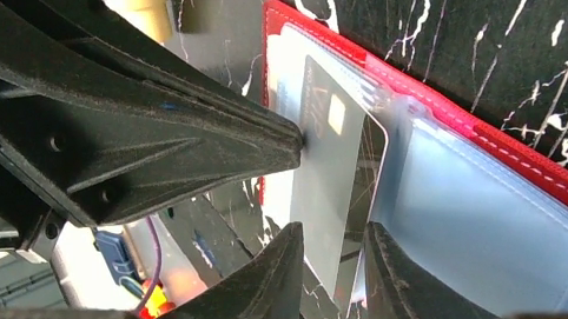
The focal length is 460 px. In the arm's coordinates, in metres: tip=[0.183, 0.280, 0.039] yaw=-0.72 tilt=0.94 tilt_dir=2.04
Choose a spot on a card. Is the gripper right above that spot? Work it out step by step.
Card: pixel (339, 161)
Where the gripper would land: (360, 219)
Error right in the image ≈ -0.013 m
Error up in the image ≈ 0.015 m
Image right, in the arm's axes = (cos(yaw), sin(yaw)) = (cos(-0.72), sin(-0.72)) = (0.752, -0.659)
Image up, in the arm's axes = (-sin(yaw), cos(yaw)) = (0.659, 0.752)
Move = error right · image right + error up · image up = -0.013 · (0.752, -0.659) + 0.015 · (0.659, 0.752) = (0.000, 0.020) m
New position = tip + move = (0.183, 0.280) + (0.000, 0.020) = (0.183, 0.300) m
Length of the move = √(0.000² + 0.020²) = 0.02000 m
Lined up (within 0.02 m)? 0.02000 ≥ 0.02, so no
